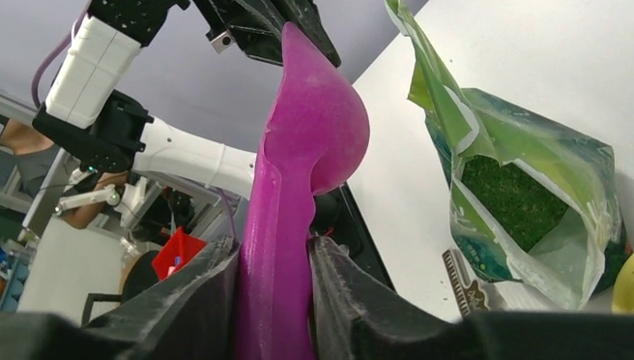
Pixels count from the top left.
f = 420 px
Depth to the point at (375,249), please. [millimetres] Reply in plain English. The point at (375,249) is at a depth of 622 millimeters.
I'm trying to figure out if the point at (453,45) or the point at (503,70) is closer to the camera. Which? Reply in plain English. Measured from the camera, the closer of the point at (453,45) and the point at (503,70) is the point at (503,70).
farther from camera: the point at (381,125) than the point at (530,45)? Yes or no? yes
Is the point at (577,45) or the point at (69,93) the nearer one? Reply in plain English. Between the point at (577,45) and the point at (69,93), the one that comes first in depth is the point at (69,93).
